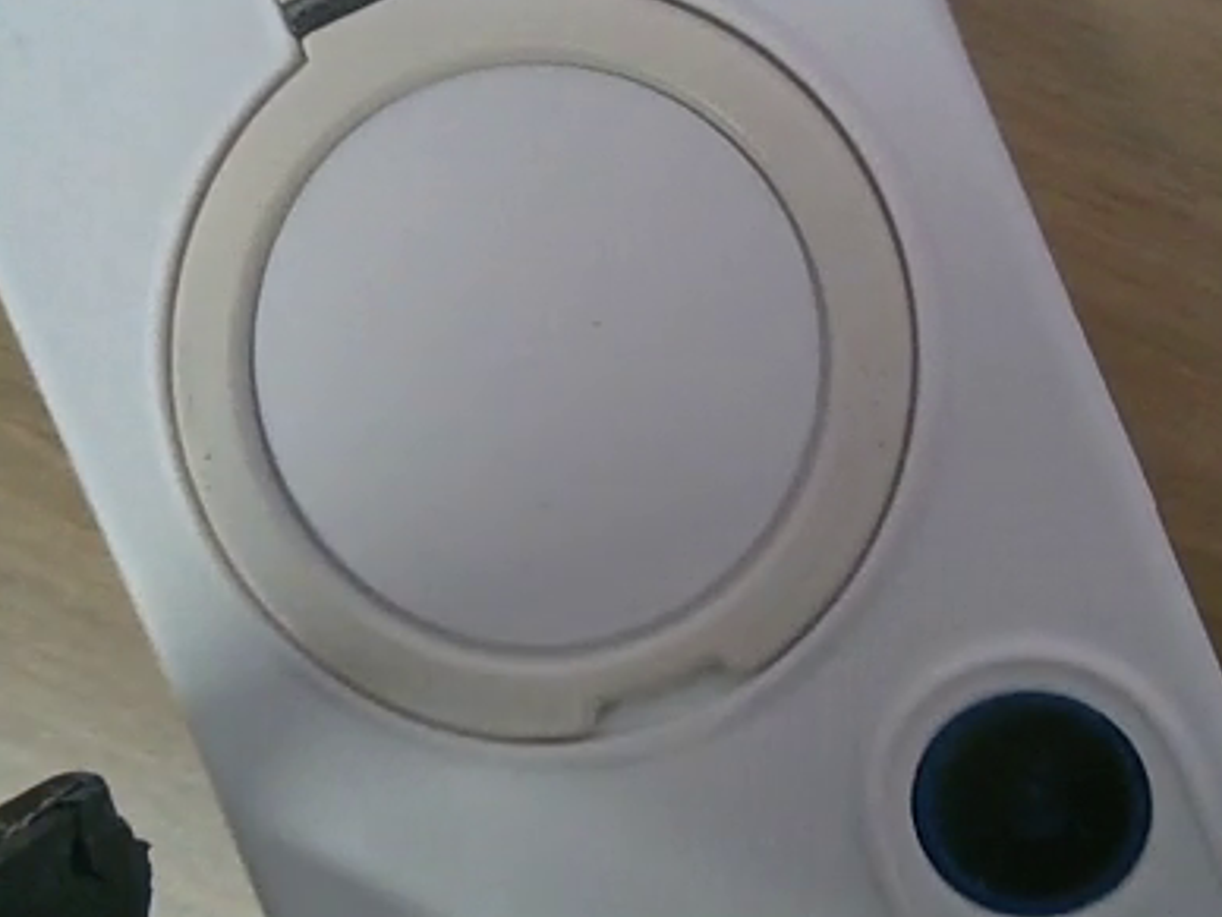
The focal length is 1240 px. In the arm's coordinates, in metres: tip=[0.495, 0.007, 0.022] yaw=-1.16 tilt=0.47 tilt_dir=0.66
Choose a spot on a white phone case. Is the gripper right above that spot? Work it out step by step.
White phone case: pixel (496, 694)
Spot straight below the gripper: (726, 838)
Error right in the picture ≈ -0.015 m
Error up in the picture ≈ 0.013 m
Picture right, in the arm's axes = (cos(yaw), sin(yaw)) = (cos(-1.16), sin(-1.16)) = (0.399, -0.917)
Picture up, in the arm's axes = (-sin(yaw), cos(yaw)) = (0.917, 0.399)
Move = error right * picture right + error up * picture up = -0.015 * (0.399, -0.917) + 0.013 * (0.917, 0.399) = (0.006, 0.019) m
Target = tip + move = (0.495, 0.007) + (0.006, 0.019) = (0.501, 0.026) m
Distance to move = sqrt(0.006^2 + 0.019^2) = 0.01992 m
Lined up (within 0.02 m)? 0.01992 < 0.02, so yes
